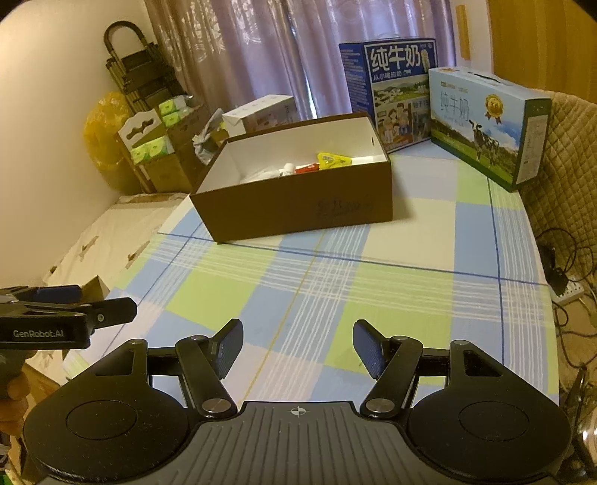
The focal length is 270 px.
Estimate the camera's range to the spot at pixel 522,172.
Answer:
Roughly 40.8 cm
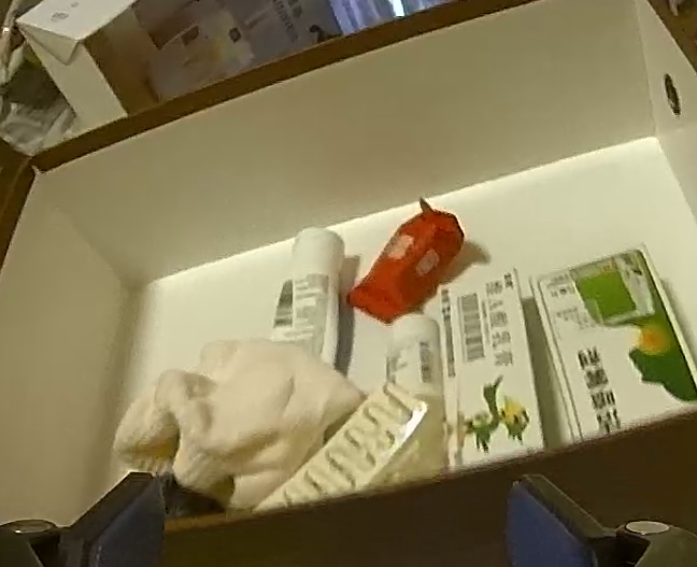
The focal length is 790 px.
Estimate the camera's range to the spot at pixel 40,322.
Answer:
Roughly 40.1 cm
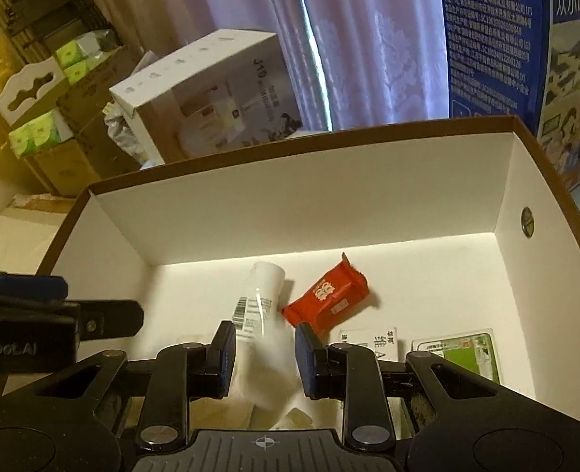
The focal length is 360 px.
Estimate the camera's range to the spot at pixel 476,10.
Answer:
Roughly 18.0 cm
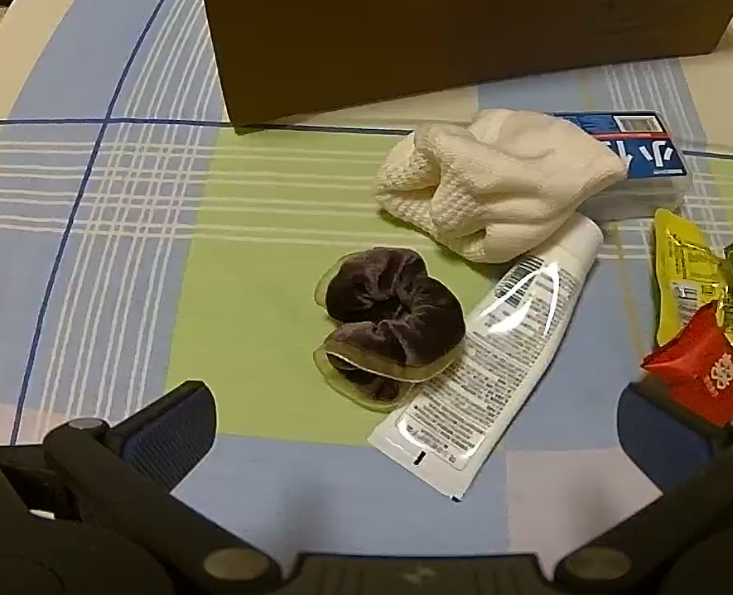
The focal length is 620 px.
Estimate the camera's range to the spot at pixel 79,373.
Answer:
Roughly 26.3 cm
